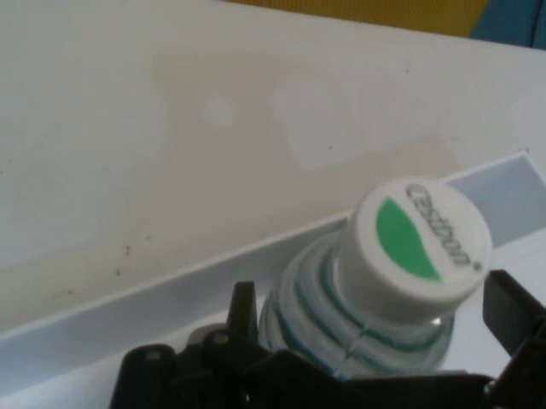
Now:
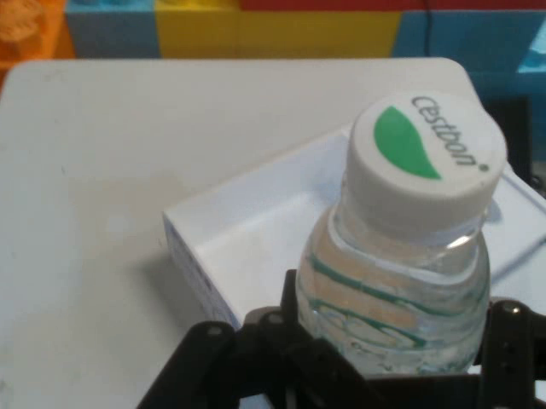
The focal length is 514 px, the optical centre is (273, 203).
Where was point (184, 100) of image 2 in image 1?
[114, 66]
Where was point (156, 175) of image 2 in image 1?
[12, 206]
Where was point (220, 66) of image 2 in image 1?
[195, 13]
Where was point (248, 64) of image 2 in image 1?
[244, 16]
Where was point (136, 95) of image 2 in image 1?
[34, 44]
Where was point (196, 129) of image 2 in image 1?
[116, 126]
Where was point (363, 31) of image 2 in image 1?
out of view
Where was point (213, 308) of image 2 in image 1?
out of view
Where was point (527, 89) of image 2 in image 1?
out of view
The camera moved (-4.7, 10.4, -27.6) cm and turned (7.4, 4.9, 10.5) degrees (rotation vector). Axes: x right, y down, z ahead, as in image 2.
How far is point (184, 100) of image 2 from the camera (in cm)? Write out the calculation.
Same point in image 1: (114, 66)
Lens distortion: small
Corrected for the turn = (114, 66) rotated by (-7.4, -4.9, -10.5) degrees = (52, 167)
Shift in x = 52 - 184 = -132 px
Pixels from centre = 52 - 273 = -221 px
Depth = (focal length * move right - pixels from centre * move ahead) / shift = (514 * (-4.7) - (-221) * (-27.6)) / (-132) = (-2415.8 - 6099.6) / (-132) = -8515.4 / (-132) = 64.5 cm
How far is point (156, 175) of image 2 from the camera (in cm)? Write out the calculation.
Same point in image 1: (12, 206)
Lens distortion: small
Corrected for the turn = (12, 206) rotated by (-7.4, -4.9, -10.5) degrees = (-39, 329)
Shift in x = -39 - 156 = -195 px
Pixels from centre = -39 - 273 = -312 px
Depth = (focal length * move right - pixels from centre * move ahead) / shift = (514 * (-4.7) - (-312) * (-27.6)) / (-195) = (-2415.8 - 8611.2) / (-195) = -11027 / (-195) = 56.5 cm
